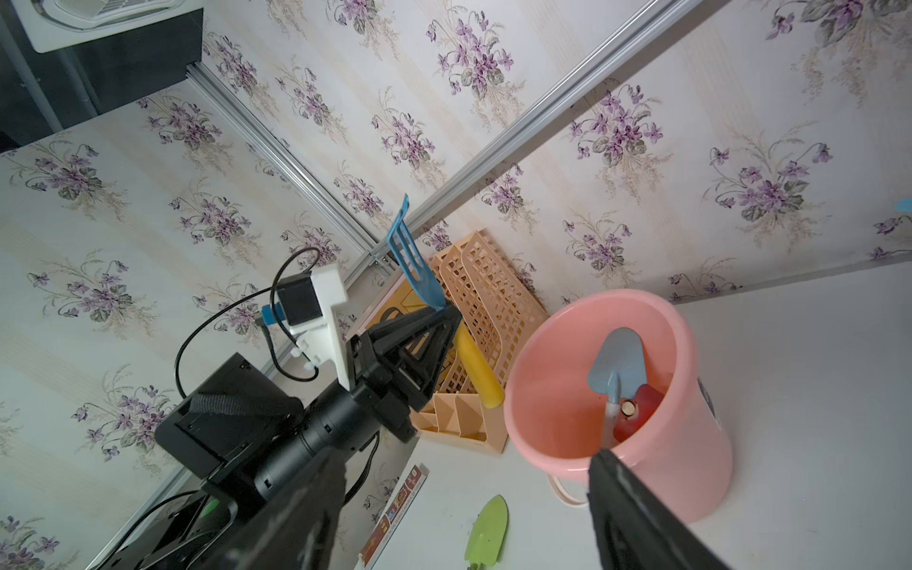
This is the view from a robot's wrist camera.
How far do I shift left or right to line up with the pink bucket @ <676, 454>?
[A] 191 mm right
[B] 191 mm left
A
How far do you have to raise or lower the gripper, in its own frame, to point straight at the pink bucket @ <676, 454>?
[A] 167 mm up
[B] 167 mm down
B
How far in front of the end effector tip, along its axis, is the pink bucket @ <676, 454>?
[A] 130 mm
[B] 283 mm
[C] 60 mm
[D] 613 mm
A
